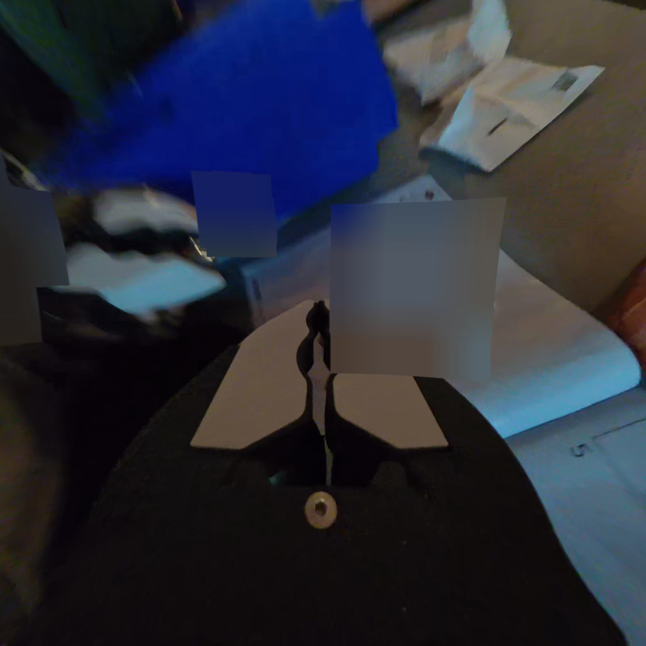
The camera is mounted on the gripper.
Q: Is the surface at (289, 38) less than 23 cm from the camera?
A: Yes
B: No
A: B
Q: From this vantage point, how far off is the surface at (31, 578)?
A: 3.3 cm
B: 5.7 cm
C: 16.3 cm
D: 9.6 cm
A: C
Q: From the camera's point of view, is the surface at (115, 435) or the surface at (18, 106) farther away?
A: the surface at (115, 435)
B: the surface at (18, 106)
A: B
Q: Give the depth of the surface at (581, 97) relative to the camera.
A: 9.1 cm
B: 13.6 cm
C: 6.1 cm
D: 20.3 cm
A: D
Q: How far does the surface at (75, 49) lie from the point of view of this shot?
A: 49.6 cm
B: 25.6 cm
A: A
